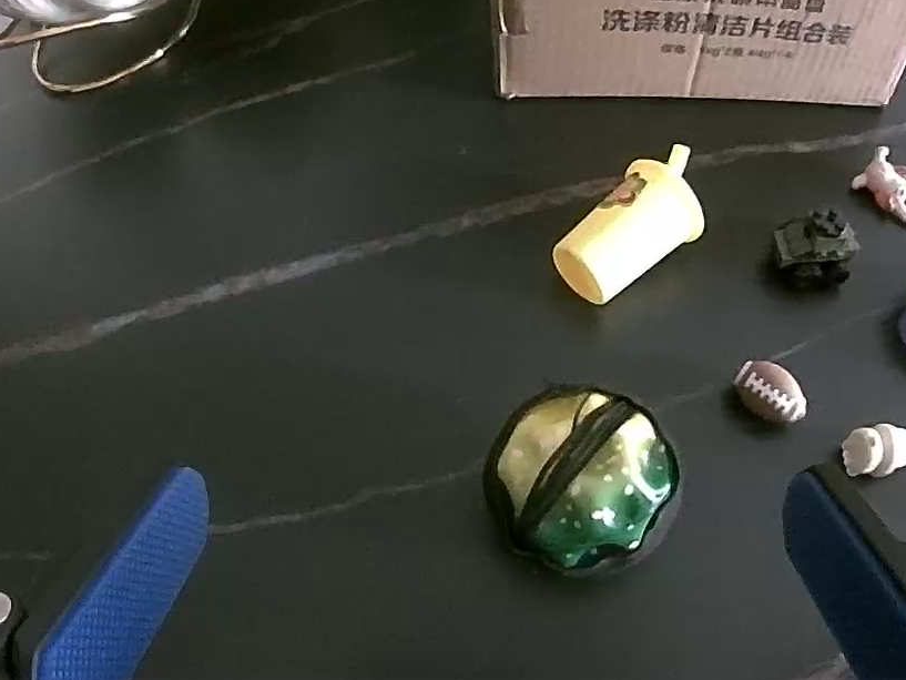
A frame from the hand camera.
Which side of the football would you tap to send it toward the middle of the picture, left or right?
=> right
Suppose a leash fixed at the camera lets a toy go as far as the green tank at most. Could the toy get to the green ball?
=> yes
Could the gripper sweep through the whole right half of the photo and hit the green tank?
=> yes
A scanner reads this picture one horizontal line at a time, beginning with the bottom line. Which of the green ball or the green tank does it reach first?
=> the green ball
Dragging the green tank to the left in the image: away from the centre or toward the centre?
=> toward the centre
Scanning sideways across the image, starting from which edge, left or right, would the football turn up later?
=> left
